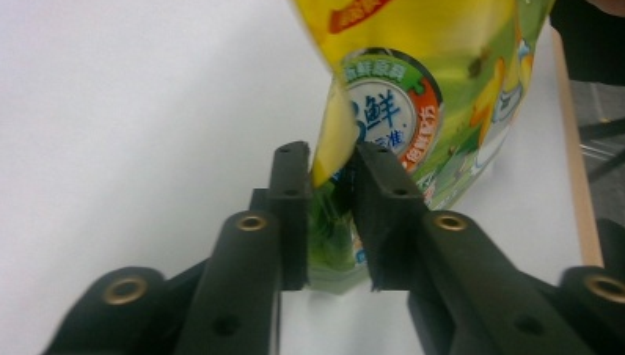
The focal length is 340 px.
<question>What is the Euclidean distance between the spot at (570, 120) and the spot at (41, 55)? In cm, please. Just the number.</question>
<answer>36.4</answer>
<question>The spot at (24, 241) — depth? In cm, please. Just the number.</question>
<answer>15.2</answer>
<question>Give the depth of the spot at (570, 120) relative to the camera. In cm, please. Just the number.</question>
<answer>23.8</answer>
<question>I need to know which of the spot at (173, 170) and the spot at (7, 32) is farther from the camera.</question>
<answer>spot at (7, 32)</answer>
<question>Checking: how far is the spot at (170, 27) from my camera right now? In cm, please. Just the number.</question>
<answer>25.8</answer>
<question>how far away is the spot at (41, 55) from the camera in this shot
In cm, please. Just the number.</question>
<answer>22.5</answer>
